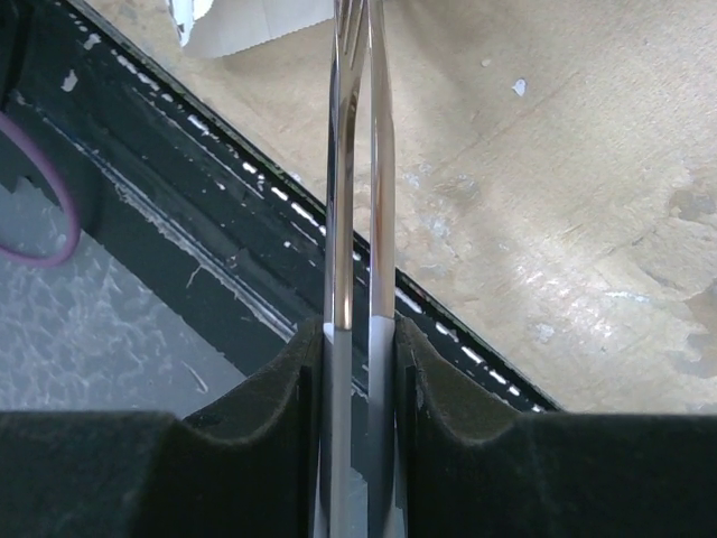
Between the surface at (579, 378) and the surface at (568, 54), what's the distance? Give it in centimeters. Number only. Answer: 14
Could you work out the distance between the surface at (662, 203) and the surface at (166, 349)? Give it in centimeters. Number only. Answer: 28
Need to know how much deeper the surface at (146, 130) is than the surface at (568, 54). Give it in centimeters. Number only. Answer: 8
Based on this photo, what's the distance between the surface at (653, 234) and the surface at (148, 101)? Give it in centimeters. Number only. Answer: 25
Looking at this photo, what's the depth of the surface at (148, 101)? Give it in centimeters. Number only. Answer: 26
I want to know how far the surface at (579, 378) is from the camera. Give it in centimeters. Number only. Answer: 22
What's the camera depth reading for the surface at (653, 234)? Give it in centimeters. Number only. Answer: 19
